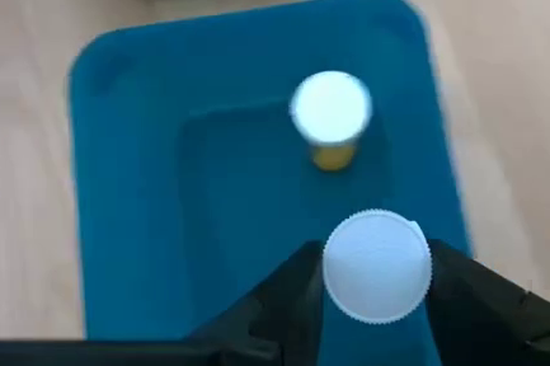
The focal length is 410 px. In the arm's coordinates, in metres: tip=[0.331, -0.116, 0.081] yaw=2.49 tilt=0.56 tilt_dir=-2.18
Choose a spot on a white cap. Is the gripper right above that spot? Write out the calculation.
White cap: at (375, 250)
Spot straight below the gripper: (370, 254)
Gap right in the picture ~ 0.001 m
Gap up in the picture ~ 0.001 m
Picture right, in the arm's axes = (cos(yaw), sin(yaw)) = (cos(2.49), sin(2.49)) = (-0.795, 0.606)
Picture up, in the arm's axes = (-sin(yaw), cos(yaw)) = (-0.606, -0.795)
Move = gap right * picture right + gap up * picture up = 0.001 * (-0.795, 0.606) + 0.001 * (-0.606, -0.795) = (-0.001, 0.000) m
Target = tip + move = (0.331, -0.116) + (-0.001, 0.000) = (0.330, -0.116) m
Distance to move = sqrt((-0.001)**2 + 0.000**2) = 0.001 m
Lined up (within 0.02 m)? 0.001 < 0.02, so yes
